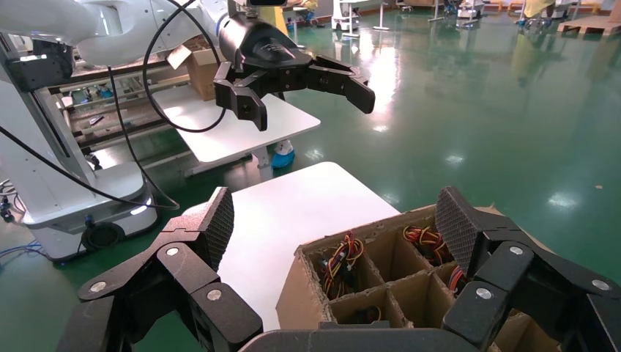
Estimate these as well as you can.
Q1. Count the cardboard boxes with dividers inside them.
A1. There is one cardboard box with dividers.

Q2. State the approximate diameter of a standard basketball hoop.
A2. About 45 centimetres (18 inches).

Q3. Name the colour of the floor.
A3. Green.

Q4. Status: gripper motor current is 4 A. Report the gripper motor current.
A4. The gripper motor current is 4 A.

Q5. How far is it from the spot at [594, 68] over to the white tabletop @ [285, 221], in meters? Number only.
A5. 4.49

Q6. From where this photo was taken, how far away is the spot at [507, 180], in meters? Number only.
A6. 2.01

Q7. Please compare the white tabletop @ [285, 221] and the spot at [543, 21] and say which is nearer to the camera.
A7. white tabletop @ [285, 221]

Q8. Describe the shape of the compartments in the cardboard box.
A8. The compartments are roughly rectangular.

